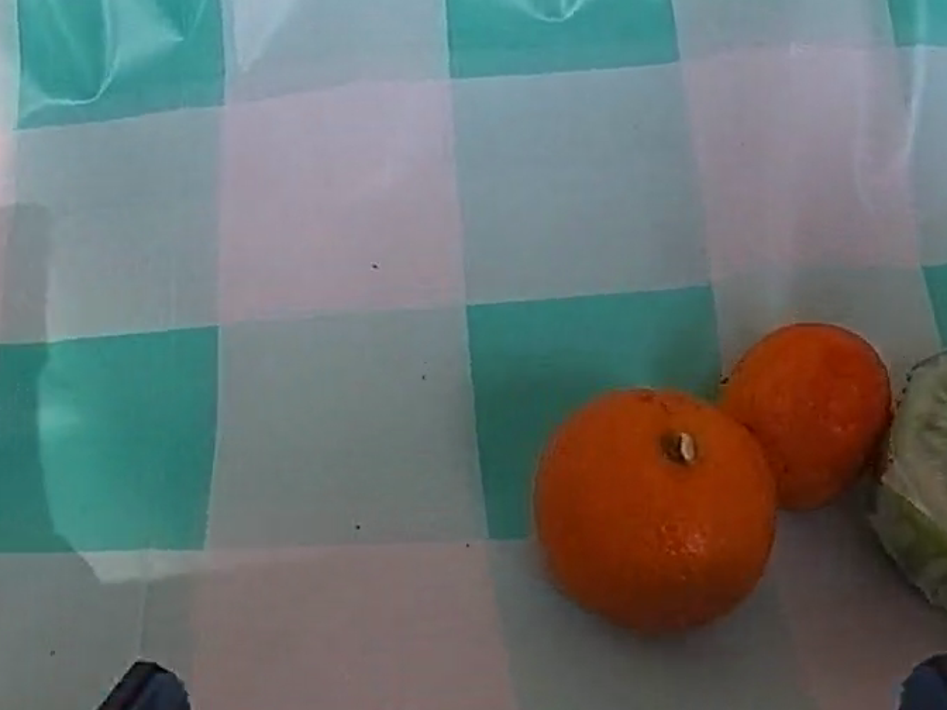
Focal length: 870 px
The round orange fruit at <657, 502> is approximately 4 centimetres in width.
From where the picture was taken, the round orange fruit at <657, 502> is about 14 centimetres away.
